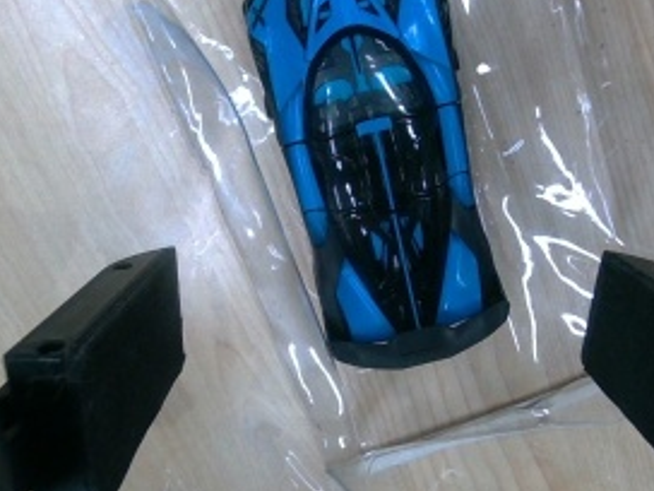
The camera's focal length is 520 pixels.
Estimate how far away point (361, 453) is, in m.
0.25
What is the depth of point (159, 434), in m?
0.24
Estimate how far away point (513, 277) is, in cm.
22.6
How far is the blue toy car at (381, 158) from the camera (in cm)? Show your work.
Actual size ≈ 6.1 cm
Edges: (295, 178), (464, 140)
Size in the image = √((464 − 295)² + (178 − 140)²) = 173 px
Distance = focal length × actual size ÷ size in the image = 520 × 6.1 ÷ 173 = 18.3 cm
